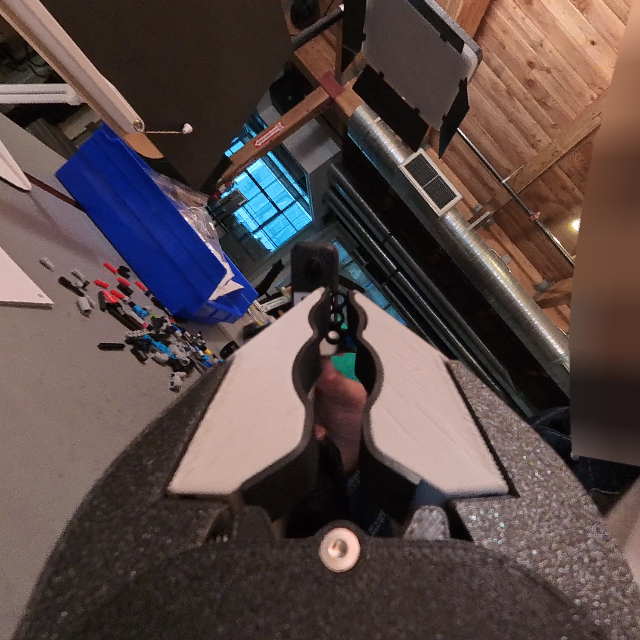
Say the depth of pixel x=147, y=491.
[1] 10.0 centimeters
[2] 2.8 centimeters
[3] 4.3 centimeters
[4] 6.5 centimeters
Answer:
[4] 6.5 centimeters
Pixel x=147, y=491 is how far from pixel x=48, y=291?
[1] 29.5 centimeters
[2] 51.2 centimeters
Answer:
[1] 29.5 centimeters
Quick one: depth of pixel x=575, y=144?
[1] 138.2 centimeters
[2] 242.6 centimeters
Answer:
[2] 242.6 centimeters
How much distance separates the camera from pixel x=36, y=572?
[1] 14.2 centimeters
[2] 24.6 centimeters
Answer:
[1] 14.2 centimeters
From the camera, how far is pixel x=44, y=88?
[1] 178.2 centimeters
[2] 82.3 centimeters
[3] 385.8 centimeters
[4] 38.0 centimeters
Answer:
[4] 38.0 centimeters
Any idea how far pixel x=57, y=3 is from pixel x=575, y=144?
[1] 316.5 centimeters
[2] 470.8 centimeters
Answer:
[1] 316.5 centimeters
